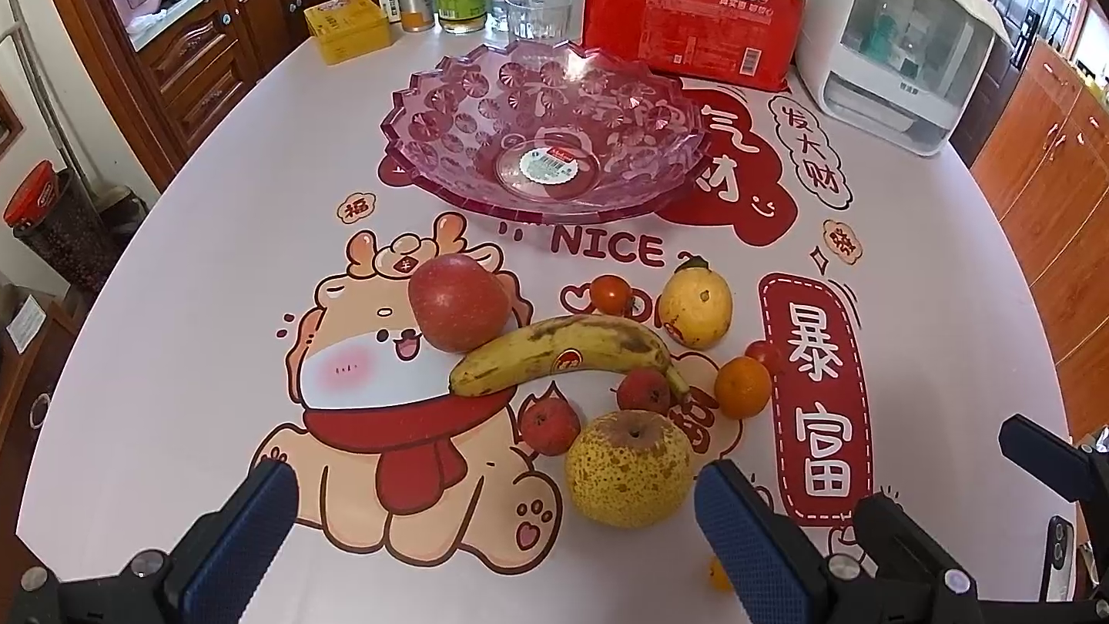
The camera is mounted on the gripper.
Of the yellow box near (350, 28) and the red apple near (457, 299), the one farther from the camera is the yellow box.
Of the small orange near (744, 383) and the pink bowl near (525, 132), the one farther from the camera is the pink bowl.
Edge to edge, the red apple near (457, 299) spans 5.5 cm.
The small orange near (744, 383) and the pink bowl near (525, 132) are 31.7 cm apart.
